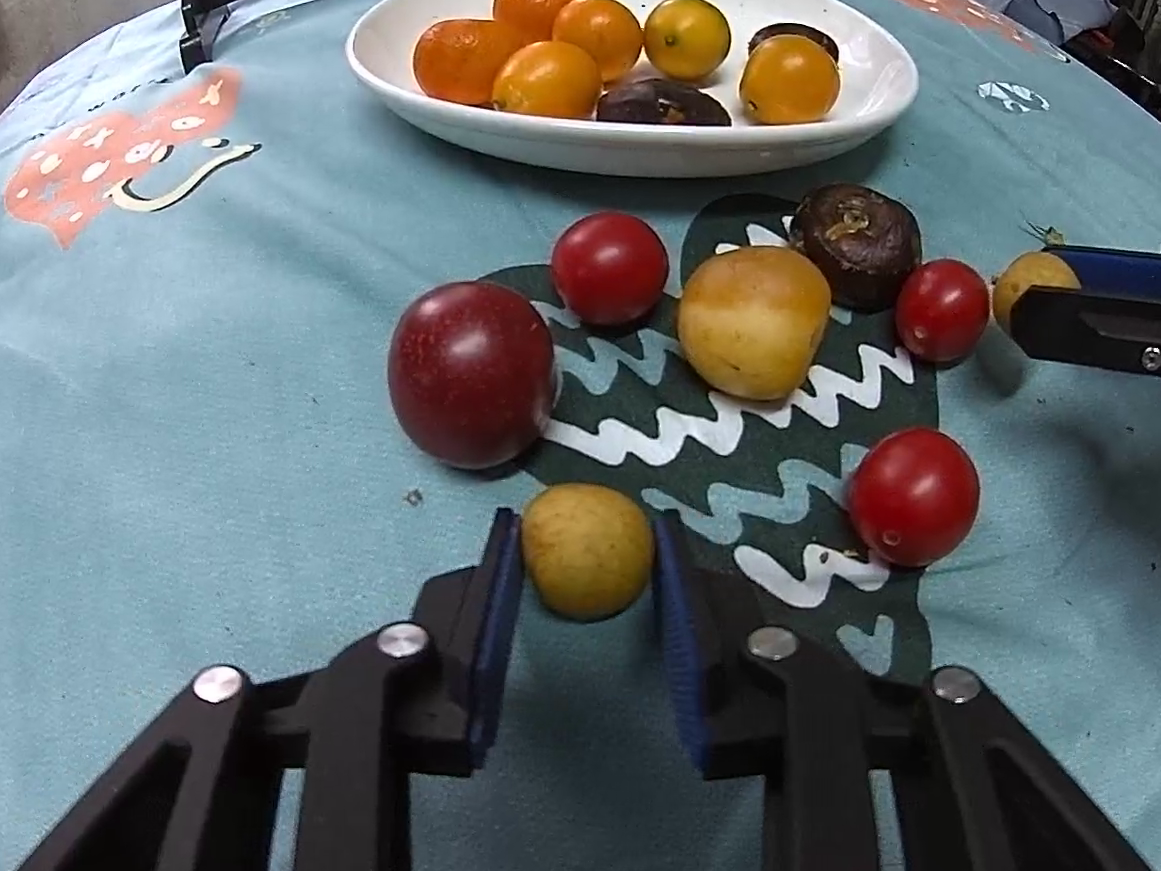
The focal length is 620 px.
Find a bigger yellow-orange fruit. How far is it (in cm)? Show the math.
Position in the image: (751, 321)
Endpoints: (754, 246), (754, 401)
Size in the image = 401 − 246 = 155 px
Actual size ≈ 3.6 cm
Distance from the camera = focal length × actual size ÷ size in the image = 620 × 3.6 ÷ 155 = 14.4 cm
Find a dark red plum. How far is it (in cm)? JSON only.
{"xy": [470, 386], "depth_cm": 11.8}
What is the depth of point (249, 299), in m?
0.171
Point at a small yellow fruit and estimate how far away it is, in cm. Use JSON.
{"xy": [586, 551], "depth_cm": 10.7}
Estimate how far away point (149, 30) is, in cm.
40.4
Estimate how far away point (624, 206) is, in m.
0.194
